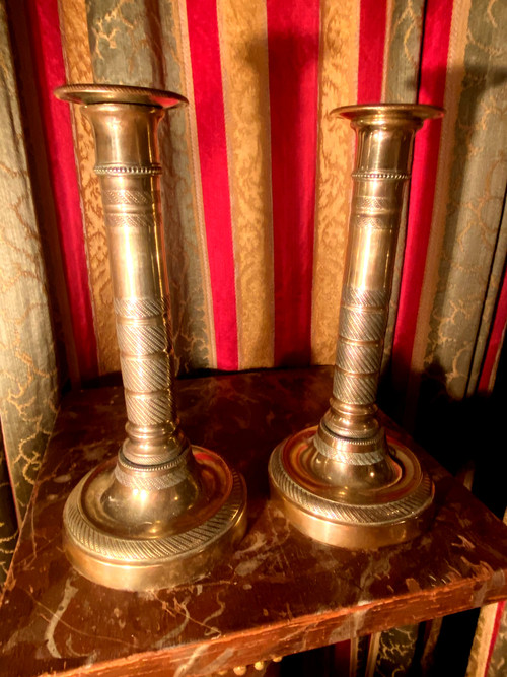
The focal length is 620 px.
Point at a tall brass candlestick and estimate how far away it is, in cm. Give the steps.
Pixel: (156, 458)
Opposite edges: (124, 88), (156, 588)
Size in pixels = sqrt((156 - 124)^2 + (588 - 88)^2) = 501 px
Actual size: about 29.8 cm
Distance = focal length * actual size / size in pixels = 620 * 29.8 / 501 = 36.9 cm
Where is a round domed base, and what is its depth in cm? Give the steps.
Pixel: (157, 536)
Opposite edges: (64, 548), (244, 510)
Size in pixels = sqrt((244 - 64)^2 + (548 - 510)^2) = 184 px
Actual size: about 11.2 cm
Distance = focal length * actual size / size in pixels = 620 * 11.2 / 184 = 37.7 cm
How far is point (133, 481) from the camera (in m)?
0.382
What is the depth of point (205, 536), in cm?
37.1
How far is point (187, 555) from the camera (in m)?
0.362
